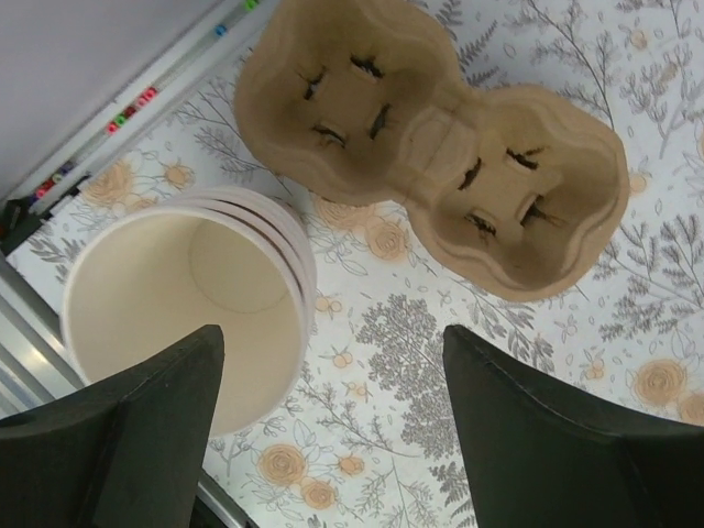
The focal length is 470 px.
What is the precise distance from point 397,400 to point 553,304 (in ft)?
0.454

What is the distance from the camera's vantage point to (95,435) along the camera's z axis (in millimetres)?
71

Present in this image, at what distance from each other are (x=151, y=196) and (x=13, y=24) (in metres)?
0.134

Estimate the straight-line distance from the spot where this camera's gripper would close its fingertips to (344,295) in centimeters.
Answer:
20.0

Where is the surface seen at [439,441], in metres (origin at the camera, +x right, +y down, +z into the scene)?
(0.070, 0.142, 0.377)

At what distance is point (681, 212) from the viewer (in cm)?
33.6

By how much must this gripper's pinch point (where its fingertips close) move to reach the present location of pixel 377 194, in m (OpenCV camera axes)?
(0.019, -0.058, 0.107)

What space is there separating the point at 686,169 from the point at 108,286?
1.198 feet

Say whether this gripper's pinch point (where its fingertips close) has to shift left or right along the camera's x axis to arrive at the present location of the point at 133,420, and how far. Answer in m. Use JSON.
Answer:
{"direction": "left", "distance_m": 0.034}

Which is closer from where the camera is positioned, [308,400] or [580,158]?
[580,158]

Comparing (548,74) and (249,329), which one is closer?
(249,329)

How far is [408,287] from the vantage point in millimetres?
347

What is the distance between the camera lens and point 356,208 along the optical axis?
334 millimetres

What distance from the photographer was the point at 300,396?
0.368 meters

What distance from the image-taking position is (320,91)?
280 millimetres

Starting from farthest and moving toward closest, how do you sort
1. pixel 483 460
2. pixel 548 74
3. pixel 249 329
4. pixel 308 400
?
pixel 308 400
pixel 548 74
pixel 249 329
pixel 483 460

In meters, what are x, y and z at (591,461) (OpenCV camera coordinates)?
(0.032, 0.026, 0.063)

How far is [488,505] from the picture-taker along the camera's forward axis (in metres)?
0.106

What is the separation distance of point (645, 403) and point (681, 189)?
0.165 meters

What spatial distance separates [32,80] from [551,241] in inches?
12.33

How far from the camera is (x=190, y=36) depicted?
354 mm

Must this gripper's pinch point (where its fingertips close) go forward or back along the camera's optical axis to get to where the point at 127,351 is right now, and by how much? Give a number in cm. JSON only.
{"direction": "forward", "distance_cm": 4.2}

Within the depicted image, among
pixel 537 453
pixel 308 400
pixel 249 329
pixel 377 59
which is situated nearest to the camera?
pixel 537 453

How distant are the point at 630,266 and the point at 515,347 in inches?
3.95

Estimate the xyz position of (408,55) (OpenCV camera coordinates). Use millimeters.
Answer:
(30, -110, 251)

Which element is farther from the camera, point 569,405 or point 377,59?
point 377,59

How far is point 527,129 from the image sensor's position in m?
0.261
